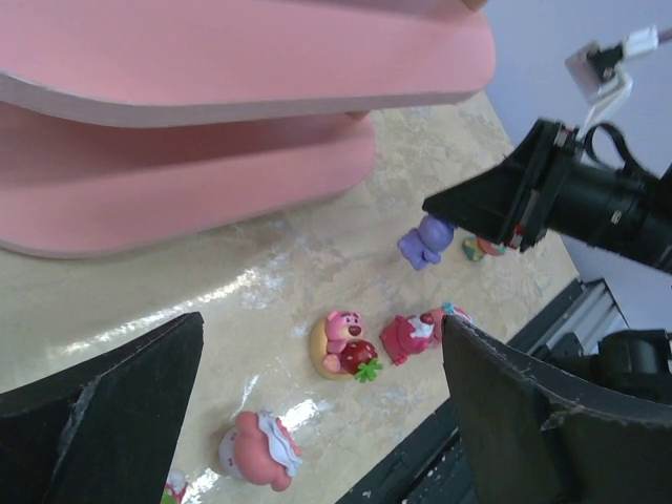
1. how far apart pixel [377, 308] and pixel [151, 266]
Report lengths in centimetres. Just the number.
22.4
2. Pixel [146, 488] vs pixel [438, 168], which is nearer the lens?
pixel [146, 488]
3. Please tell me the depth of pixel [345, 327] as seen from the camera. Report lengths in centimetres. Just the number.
35.9
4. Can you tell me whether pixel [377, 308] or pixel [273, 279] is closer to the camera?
pixel [273, 279]
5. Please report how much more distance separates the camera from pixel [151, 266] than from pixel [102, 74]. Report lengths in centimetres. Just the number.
17.5
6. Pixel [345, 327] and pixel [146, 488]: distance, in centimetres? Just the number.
26.0
